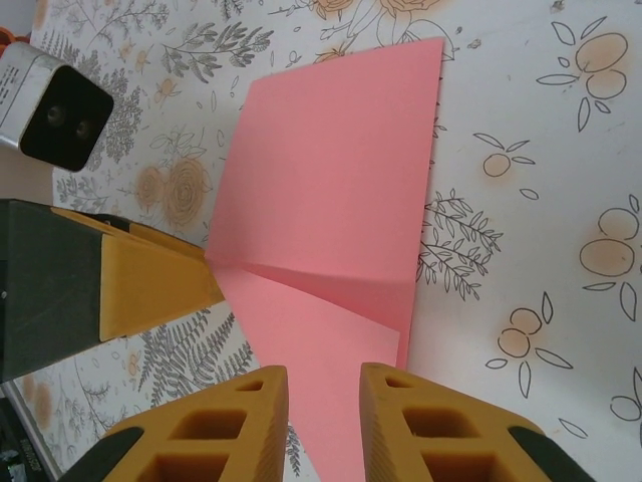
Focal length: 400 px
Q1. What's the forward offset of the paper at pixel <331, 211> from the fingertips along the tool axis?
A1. 89 millimeters

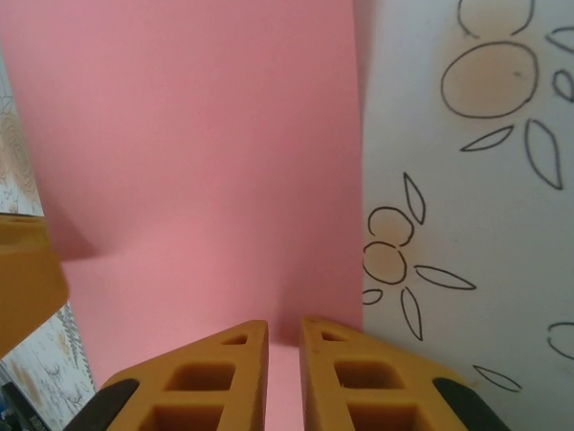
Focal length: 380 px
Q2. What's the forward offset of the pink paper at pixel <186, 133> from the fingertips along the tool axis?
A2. 19 millimeters

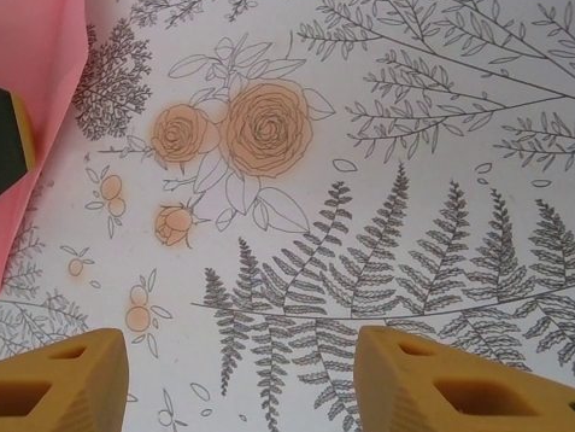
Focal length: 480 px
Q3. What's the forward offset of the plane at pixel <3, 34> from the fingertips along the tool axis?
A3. 180 millimeters

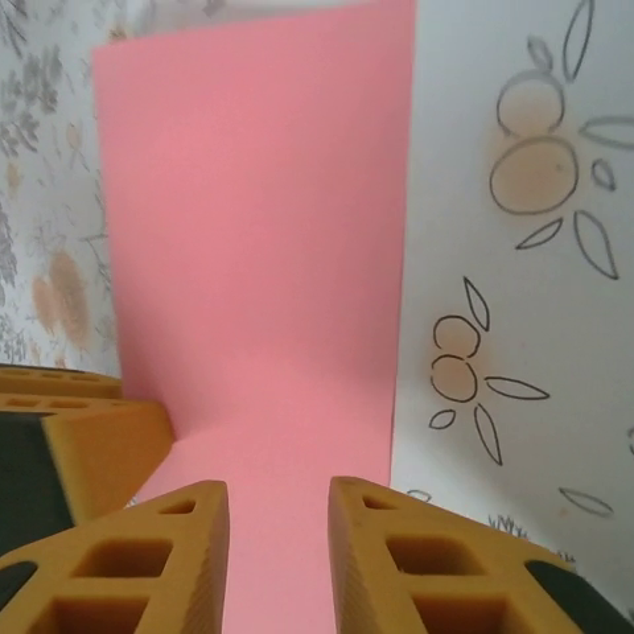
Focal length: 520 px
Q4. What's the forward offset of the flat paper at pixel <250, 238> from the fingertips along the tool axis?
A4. 48 millimeters

